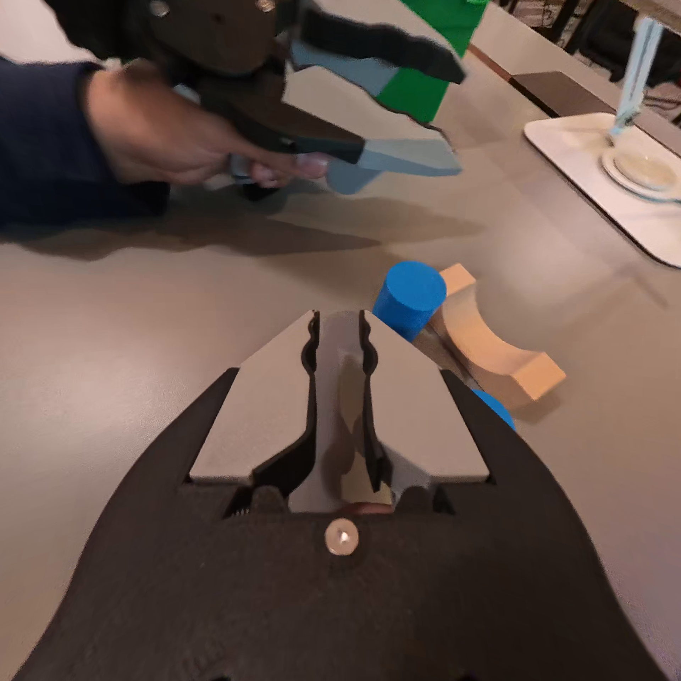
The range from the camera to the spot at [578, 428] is 17.6cm.
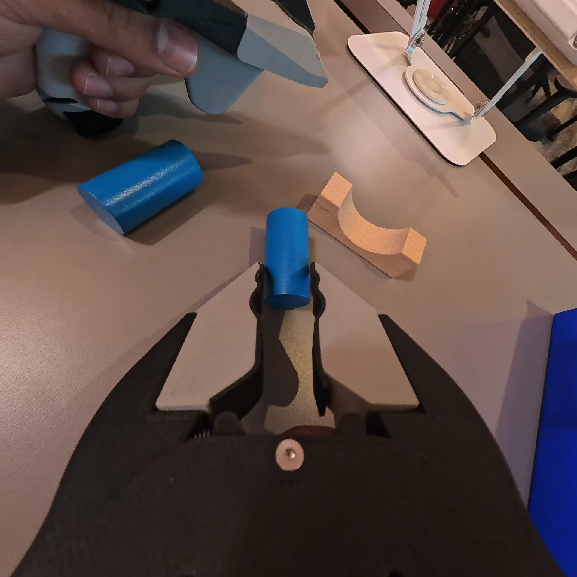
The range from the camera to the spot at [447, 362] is 19.6cm.
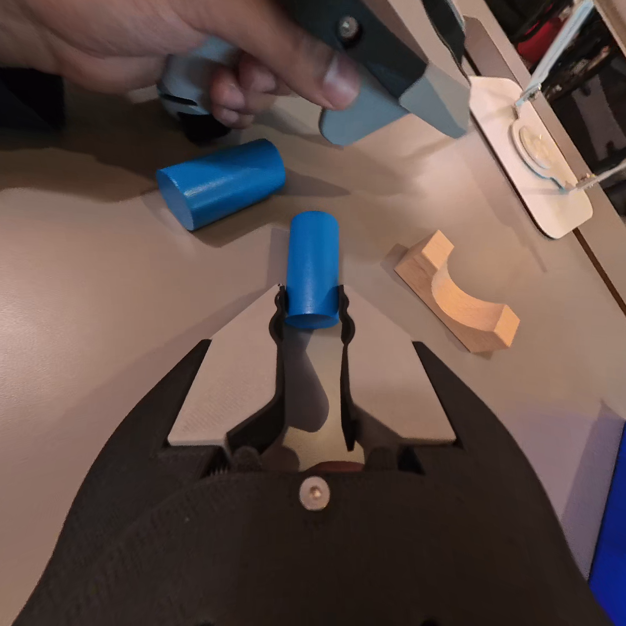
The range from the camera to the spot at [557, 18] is 170.7cm.
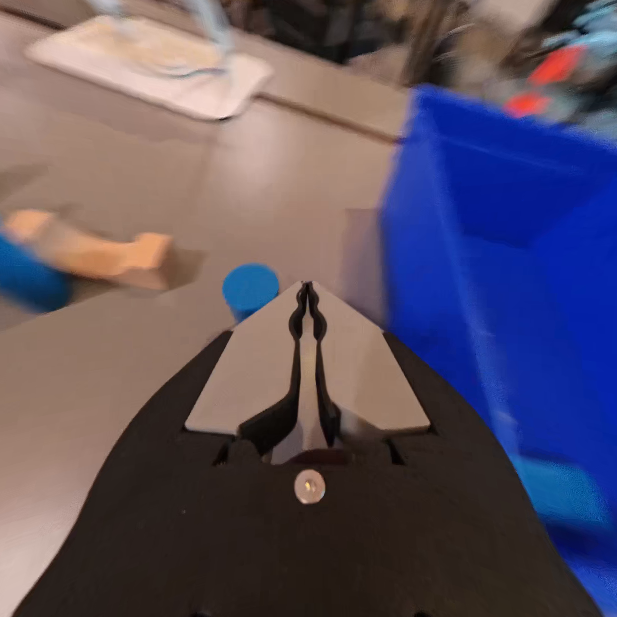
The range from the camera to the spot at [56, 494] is 13.1cm.
